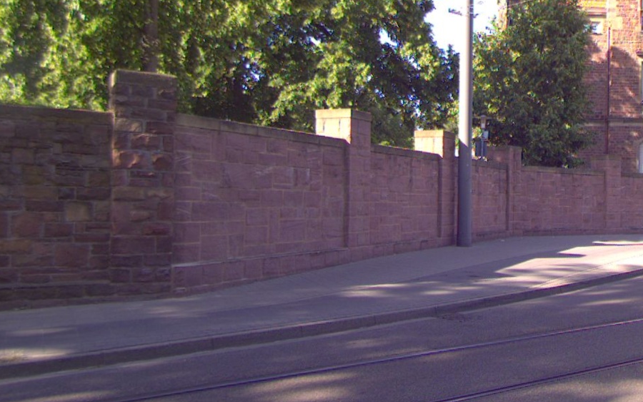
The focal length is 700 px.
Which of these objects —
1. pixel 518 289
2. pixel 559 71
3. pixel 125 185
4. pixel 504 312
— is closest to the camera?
pixel 504 312

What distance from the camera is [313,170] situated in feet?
40.5

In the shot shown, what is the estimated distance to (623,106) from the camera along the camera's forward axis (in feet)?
133

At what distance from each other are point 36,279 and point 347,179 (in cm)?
556

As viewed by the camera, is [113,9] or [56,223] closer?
[56,223]

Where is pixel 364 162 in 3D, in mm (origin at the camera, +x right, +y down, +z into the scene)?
(847, -698, 13574)

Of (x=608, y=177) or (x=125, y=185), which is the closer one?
(x=125, y=185)

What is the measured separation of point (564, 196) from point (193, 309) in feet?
53.7

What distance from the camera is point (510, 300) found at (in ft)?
31.2

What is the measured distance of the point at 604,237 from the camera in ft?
63.3

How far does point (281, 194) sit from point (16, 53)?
845 centimetres

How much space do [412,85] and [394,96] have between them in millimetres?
1165

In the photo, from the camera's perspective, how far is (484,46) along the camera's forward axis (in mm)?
26148

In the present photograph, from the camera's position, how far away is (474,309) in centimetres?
913

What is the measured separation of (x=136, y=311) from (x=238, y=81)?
32.5m

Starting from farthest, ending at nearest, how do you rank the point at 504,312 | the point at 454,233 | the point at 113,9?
the point at 113,9
the point at 454,233
the point at 504,312

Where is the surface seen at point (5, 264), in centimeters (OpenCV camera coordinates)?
(-358, 70, 918)

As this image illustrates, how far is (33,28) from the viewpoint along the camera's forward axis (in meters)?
18.3

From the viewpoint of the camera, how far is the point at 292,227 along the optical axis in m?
12.0

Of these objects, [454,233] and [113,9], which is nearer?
[454,233]

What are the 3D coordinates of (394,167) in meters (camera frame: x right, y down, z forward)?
(1.54, -0.68, 14.79)

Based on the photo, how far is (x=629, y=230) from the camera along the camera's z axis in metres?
22.1

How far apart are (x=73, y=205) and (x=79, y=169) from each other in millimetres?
428
